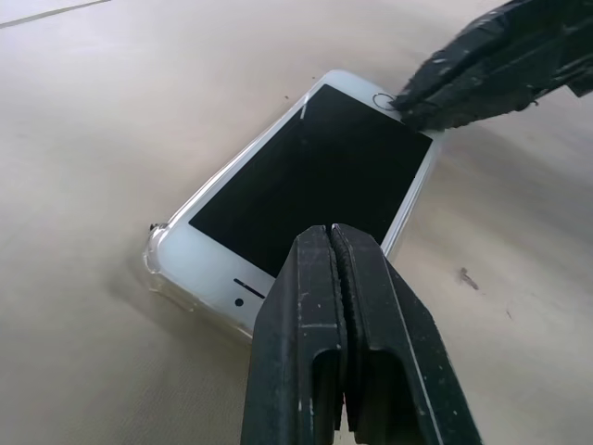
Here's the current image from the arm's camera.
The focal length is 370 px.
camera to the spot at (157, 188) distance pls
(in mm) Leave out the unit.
118
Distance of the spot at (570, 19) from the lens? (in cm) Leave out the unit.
11.2
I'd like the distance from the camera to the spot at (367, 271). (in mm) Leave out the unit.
69
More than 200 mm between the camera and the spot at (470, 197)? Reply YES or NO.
NO
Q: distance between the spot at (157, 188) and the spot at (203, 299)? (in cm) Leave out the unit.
4.5
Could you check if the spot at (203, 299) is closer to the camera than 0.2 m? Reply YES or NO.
YES
